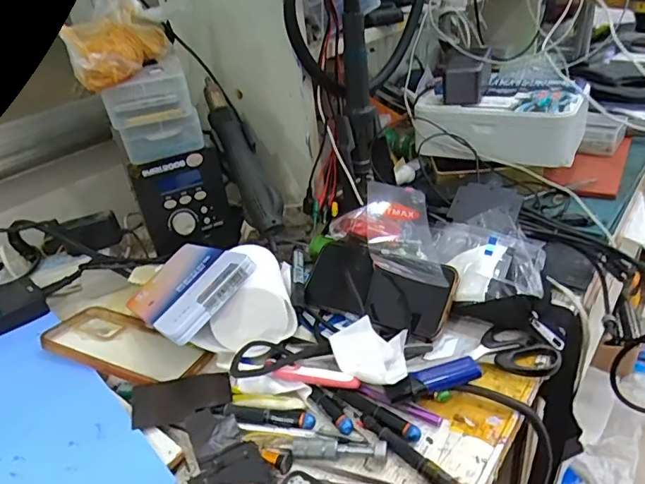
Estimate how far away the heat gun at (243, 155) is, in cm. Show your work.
Endpoints: (208, 77), (267, 232)
Physical size ~ 21.5 cm
Size in pixels = sqrt((267 - 208)**2 + (232 - 77)**2) = 166 px
Focal length ~ 510 px
Distance = focal length * physical size / size in pixels = 510 * 21.5 / 166 = 66.1 cm
